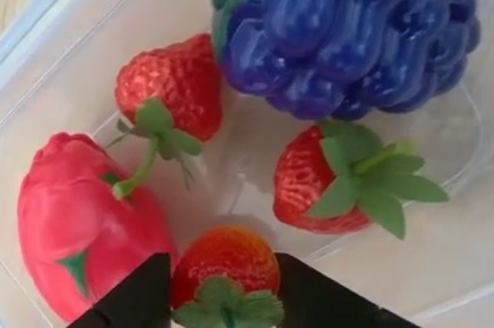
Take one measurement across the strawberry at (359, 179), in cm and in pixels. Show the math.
Real size ≈ 4.0 cm
Edges: (274, 175), (434, 183)
Size in the image = √((434 - 274)² + (183 - 175)²) = 160 px
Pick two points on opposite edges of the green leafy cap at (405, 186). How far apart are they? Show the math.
Real size ≈ 3.1 cm
Edges: (333, 170), (448, 197)
Size in the image = √((448 - 333)² + (197 - 170)²) = 118 px
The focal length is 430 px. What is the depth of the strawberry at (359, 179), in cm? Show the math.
Depth = focal length · real size / size in the image = 430 · 4.0 / 160 = 10.8 cm
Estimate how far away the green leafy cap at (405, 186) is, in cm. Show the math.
Depth = focal length · real size / size in the image = 430 · 3.1 / 118 = 11.3 cm
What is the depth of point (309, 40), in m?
0.086
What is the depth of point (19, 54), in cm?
10.7
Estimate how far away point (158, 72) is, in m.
0.117
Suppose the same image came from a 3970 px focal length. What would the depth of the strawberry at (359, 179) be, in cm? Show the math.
Depth = focal length · real size / size in the image = 3970 · 4.0 / 160 = 99.2 cm
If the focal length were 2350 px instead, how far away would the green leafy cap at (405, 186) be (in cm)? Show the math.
Depth = focal length · real size / size in the image = 2350 · 3.1 / 118 = 61.7 cm
